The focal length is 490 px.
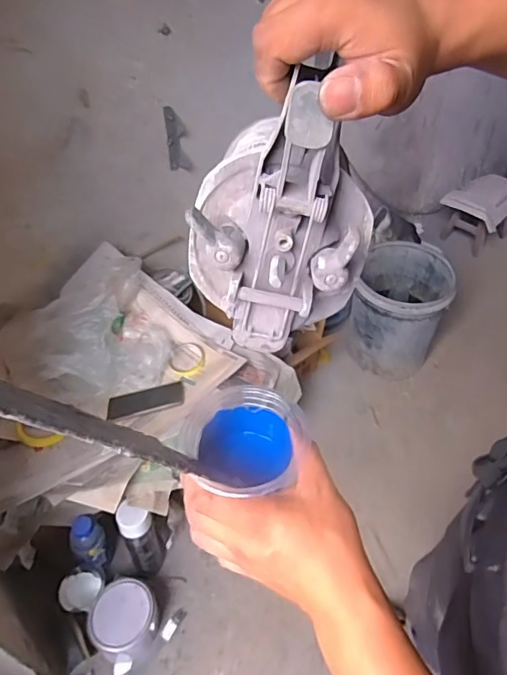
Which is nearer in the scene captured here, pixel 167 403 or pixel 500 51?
pixel 500 51

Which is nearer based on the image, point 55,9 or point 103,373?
point 55,9

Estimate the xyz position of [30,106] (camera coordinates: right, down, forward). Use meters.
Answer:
(-0.453, -0.484, 1.015)

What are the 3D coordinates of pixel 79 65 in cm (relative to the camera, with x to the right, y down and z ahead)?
(-36.1, -58.0, 101.8)

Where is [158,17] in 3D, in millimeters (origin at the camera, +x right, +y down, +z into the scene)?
(-205, -711, 1036)

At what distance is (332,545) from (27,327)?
0.99 m

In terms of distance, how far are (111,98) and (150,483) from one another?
2.746ft

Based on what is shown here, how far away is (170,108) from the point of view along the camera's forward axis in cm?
118.9

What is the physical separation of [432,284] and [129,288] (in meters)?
1.01

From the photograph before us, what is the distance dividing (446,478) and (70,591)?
1.00 metres

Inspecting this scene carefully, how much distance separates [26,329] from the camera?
3.726 feet

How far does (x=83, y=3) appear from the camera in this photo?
941mm

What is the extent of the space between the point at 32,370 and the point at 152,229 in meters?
0.50

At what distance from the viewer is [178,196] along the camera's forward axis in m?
1.35

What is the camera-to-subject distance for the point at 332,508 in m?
0.35

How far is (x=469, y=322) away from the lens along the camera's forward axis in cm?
193.5

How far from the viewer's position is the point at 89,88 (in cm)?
105.9

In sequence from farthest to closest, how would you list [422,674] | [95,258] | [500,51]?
[95,258]
[422,674]
[500,51]

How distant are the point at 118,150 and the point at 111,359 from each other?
49.9 cm

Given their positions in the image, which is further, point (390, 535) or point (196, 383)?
point (390, 535)

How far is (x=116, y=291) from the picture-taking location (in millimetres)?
1099

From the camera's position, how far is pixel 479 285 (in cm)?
230.4

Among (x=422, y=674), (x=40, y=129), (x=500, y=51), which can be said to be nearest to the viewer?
(x=500, y=51)
